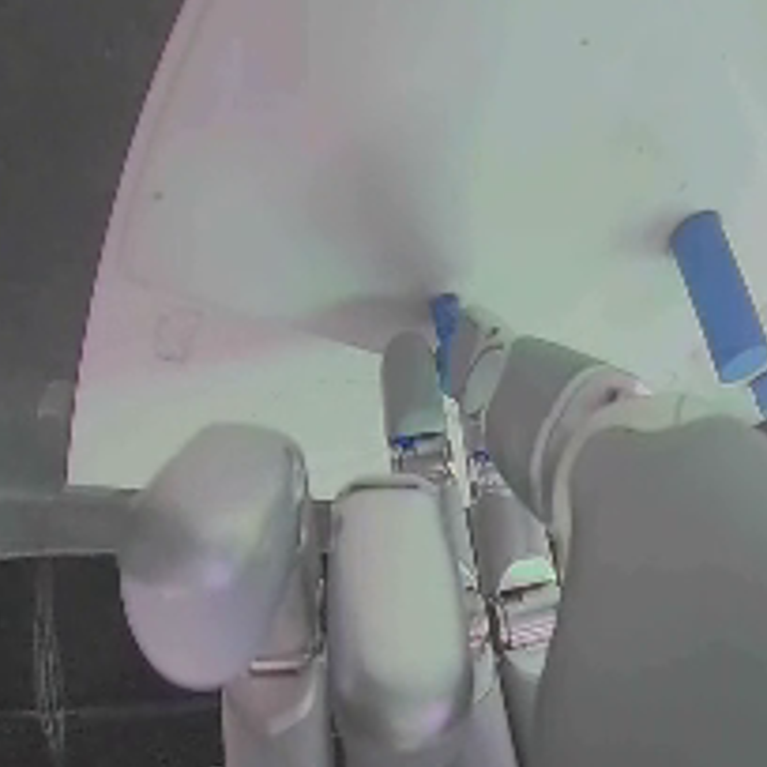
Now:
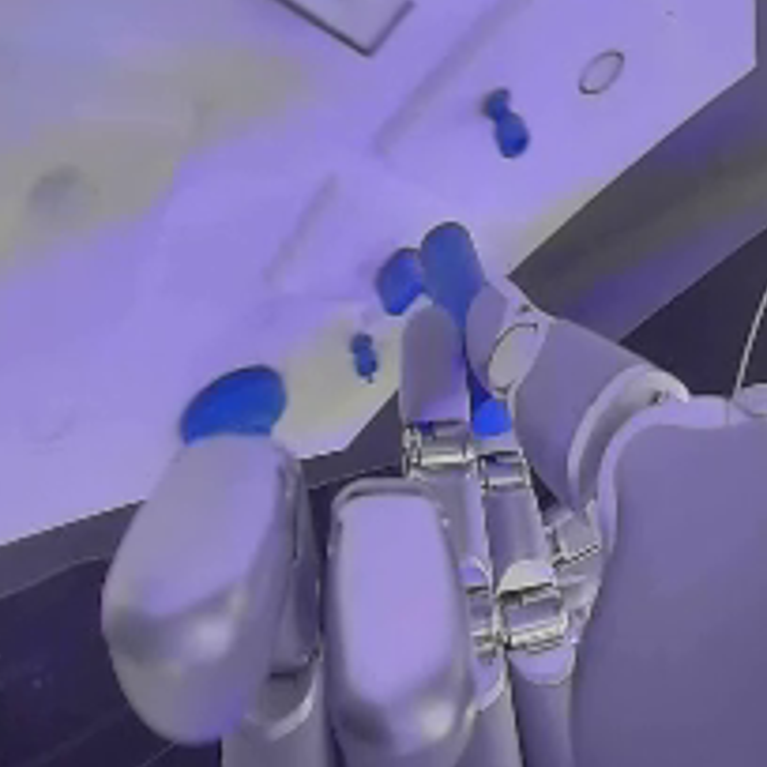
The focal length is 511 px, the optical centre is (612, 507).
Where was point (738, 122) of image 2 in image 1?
out of view
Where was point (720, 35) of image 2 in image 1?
out of view
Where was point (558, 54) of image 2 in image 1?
out of view
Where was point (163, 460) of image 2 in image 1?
hidden
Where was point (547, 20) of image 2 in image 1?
out of view
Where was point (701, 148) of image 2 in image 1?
out of view
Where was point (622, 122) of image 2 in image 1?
out of view
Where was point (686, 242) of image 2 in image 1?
out of view
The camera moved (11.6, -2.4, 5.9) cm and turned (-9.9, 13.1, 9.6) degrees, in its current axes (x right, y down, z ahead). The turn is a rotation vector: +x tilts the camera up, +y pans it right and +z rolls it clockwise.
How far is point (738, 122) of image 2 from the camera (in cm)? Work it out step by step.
Same point in image 1: out of view, so can't triangulate
Depth by eye: about 32.5 cm
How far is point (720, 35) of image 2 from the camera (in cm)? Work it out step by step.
Same point in image 1: out of view, so can't triangulate
Depth by eye: about 21.8 cm
